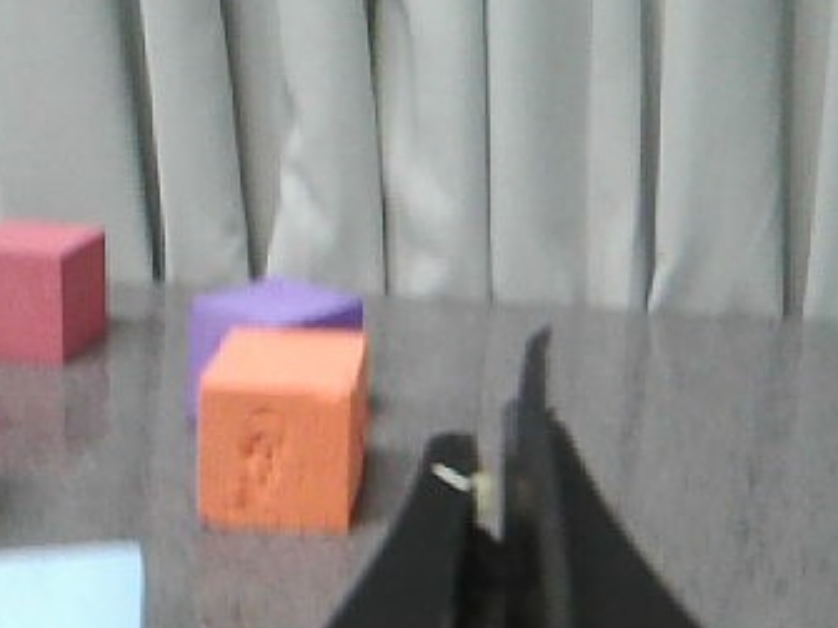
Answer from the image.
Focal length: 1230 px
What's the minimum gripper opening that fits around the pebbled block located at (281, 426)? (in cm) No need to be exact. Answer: 6 centimetres
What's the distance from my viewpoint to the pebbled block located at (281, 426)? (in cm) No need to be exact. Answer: 48 centimetres
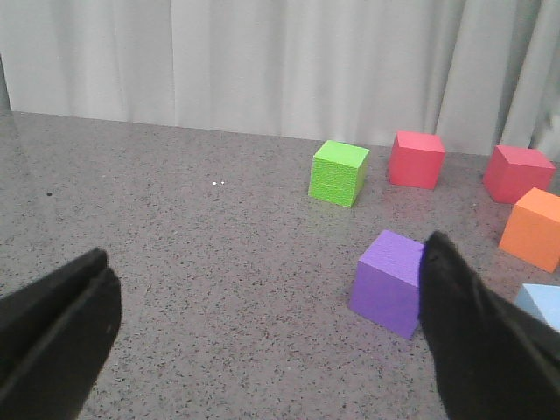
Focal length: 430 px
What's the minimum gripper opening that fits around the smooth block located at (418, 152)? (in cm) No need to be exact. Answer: 7 centimetres
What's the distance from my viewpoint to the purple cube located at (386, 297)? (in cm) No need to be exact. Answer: 37 centimetres
